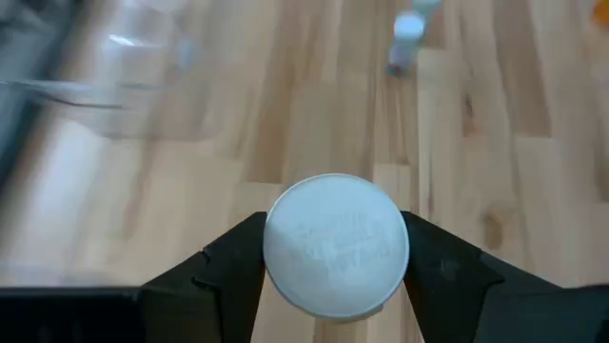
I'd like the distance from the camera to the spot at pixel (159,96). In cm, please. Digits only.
34
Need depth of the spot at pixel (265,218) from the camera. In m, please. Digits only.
0.10
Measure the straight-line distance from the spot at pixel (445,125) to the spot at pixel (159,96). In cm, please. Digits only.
31
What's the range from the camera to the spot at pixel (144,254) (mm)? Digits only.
287
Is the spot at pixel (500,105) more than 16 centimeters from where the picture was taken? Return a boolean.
true
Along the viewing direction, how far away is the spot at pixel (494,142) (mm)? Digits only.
308
